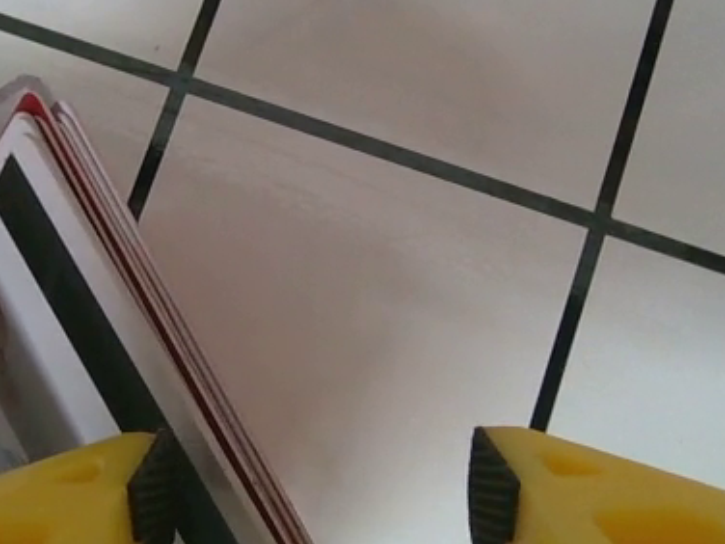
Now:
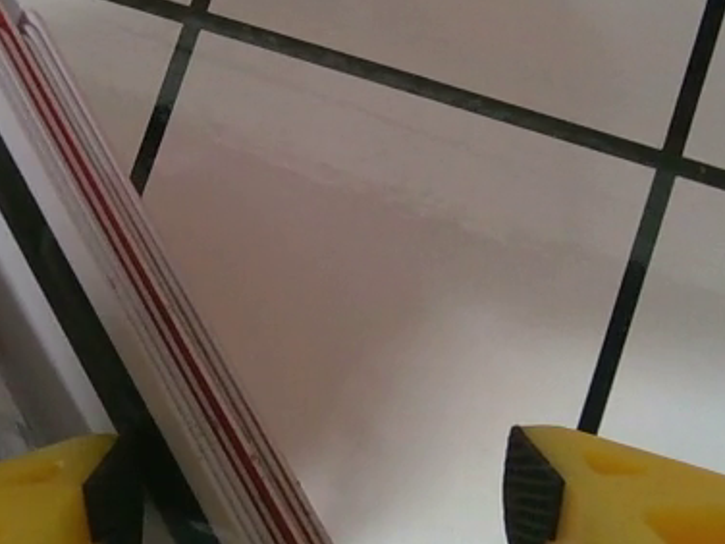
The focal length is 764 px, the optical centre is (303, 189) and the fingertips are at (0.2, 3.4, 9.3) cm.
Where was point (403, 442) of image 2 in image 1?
[369, 466]
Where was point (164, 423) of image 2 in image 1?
[183, 435]
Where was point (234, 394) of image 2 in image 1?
[233, 421]
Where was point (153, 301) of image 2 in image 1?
[167, 346]
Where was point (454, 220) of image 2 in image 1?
[417, 270]
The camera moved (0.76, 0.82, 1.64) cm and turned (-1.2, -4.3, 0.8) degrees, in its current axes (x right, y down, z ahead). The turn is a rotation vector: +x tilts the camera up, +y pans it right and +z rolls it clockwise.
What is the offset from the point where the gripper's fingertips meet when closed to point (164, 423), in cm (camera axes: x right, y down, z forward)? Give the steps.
Match in image 1: (183, 435)
Lens distortion: small
Without the rotation = (183, 435) rotated by (1.2, 4.3, -0.8) degrees = (245, 417)
Parallax in x = 245 - 164 = 81 px
Pixels from centre = 245 - 303 = -58 px
Depth = (focal length * move right - pixels from centre * move ahead) / parallax = (764 * 0.76 - (-58) * 1.64) / 81 = (580.64 - (-95.12)) / 81 = 675.76 / 81 = 8.3 cm
Right of the camera = (x - centre x) * depth / focal length = (164 - 303) * 8.3 / 764 = -1.5 cm
Down from the camera = (y - centre y) * depth / focal length = (423 - 189) * 8.3 / 764 = 2.5 cm
Offset = (right, down, depth) - fingertips = (-1.5, 2.5, 8.3) - (0.2, 3.4, 9.3) = (-1.7, -0.9, -1.0) cm
If I closed now, would that point be between the fingertips? maybe
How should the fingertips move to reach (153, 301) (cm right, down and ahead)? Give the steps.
Match in image 1: (167, 346)
Lens distortion: small
Without the rotation = (167, 346) rotated by (1.2, 4.3, -0.8) degrees = (228, 329)
Parallax in x = 228 - 153 = 75 px
Pixels from centre = 228 - 303 = -75 px
Depth = (focal length * move right - pixels from centre * move ahead) / parallax = (764 * 0.76 - (-75) * 1.64) / 75 = (580.64 - (-123)) / 75 = 703.64 / 75 = 9.4 cm
Right of the camera = (x - centre x) * depth / focal length = (153 - 303) * 9.4 / 764 = -1.8 cm
Down from the camera = (y - centre y) * depth / focal length = (301 - 189) * 9.4 / 764 = 1.4 cm
Offset = (right, down, depth) - fingertips = (-1.8, 1.4, 9.4) - (0.2, 3.4, 9.3) = (-2.0, -2.0, 0.1) cm
If I closed now, would that point be between the fingertips? no
